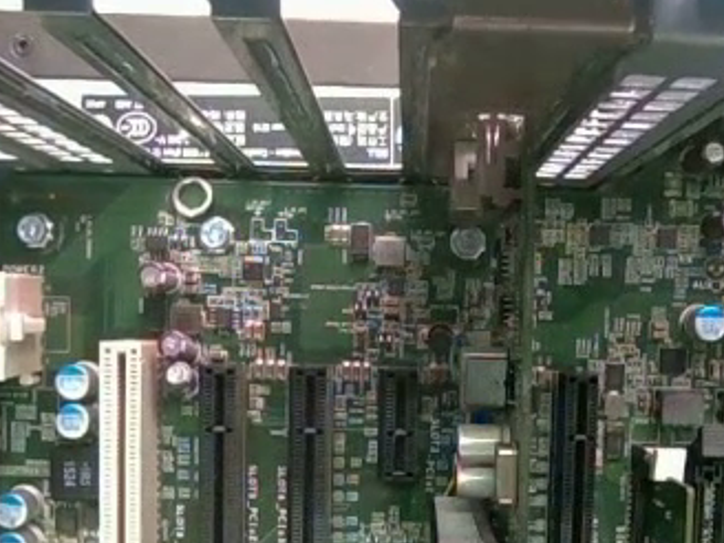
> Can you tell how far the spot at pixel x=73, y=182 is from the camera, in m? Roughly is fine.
0.21 metres
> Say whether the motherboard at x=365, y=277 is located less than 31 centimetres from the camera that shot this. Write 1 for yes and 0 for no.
1
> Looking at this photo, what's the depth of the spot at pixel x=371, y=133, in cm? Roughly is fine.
16 centimetres
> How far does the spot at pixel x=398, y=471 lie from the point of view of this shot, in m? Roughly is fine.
0.20 metres
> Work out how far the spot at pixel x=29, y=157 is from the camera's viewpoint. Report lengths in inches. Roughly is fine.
7 inches
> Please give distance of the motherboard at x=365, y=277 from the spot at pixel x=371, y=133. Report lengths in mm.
51 millimetres
